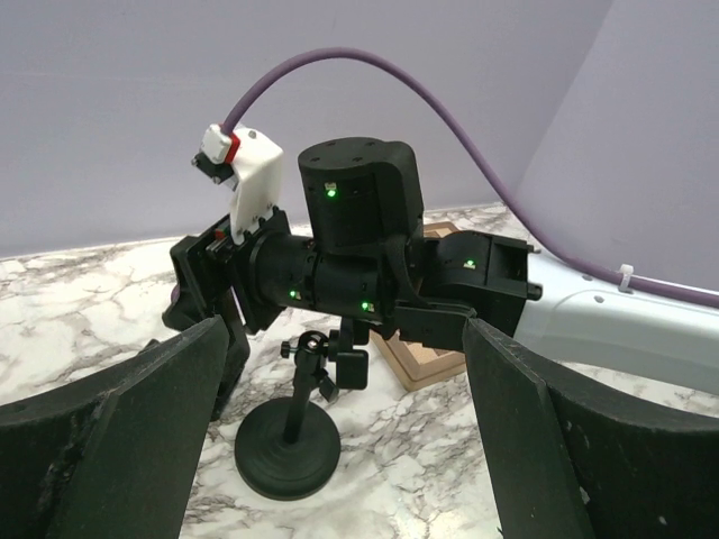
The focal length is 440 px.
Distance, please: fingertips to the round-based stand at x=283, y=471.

~349 millimetres

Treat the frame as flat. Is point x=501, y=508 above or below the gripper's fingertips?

below

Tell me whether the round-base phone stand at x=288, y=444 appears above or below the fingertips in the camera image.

below

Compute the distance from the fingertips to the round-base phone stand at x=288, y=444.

~355 millimetres

